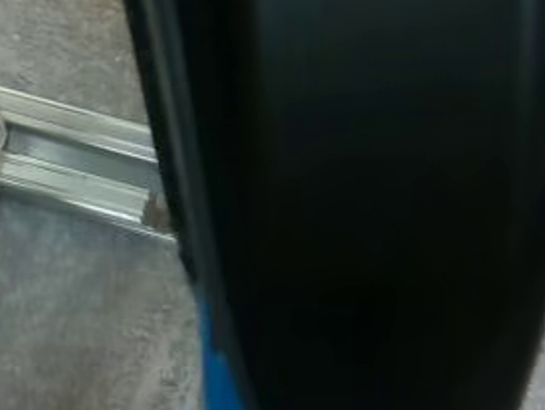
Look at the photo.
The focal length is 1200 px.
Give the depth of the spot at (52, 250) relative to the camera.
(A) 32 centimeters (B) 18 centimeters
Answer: (A)
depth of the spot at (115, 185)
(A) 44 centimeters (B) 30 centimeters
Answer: (B)
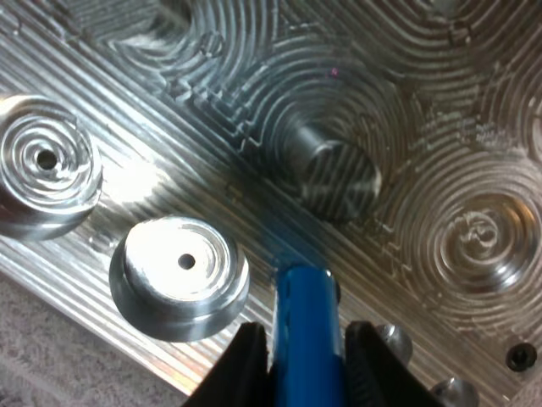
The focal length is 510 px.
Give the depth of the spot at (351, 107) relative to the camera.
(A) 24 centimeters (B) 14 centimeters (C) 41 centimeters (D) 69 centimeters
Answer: (B)
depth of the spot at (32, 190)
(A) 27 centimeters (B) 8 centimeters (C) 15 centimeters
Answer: (C)
